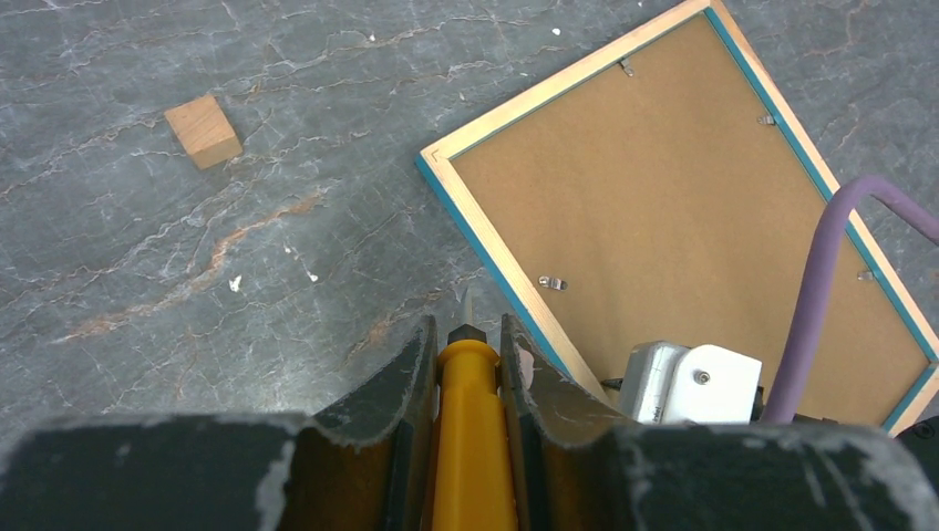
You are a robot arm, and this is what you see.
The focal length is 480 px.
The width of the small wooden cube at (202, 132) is 0.03 m.
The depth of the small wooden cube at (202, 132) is 0.29 m.
